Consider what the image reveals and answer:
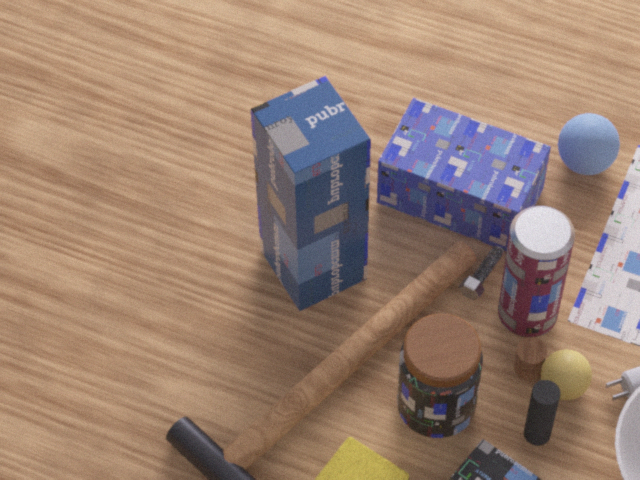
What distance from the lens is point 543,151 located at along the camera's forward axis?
4.860 feet

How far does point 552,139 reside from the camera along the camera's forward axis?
61.86 inches

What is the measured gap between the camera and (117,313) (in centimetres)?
147.0

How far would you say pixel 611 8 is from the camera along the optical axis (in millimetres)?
1661

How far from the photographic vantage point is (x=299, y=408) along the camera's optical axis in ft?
4.563

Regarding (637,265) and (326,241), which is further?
(637,265)

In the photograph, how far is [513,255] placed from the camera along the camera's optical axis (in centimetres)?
136.3

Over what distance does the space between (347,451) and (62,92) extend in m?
0.487

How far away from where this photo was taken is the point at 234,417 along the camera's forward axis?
1412 millimetres

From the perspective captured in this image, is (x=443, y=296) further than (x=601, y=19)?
No

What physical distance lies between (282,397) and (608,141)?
38.4cm

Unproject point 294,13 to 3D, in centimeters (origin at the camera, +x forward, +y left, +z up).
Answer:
(166.1, 2.6, 22.7)

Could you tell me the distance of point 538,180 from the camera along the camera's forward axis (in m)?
1.488

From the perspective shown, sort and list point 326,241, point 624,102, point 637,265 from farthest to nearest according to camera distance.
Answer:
point 624,102 → point 637,265 → point 326,241

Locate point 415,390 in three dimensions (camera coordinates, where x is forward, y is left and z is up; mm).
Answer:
(1339, -77, -122)

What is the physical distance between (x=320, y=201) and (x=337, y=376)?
6.34 inches

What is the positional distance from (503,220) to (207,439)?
327 millimetres
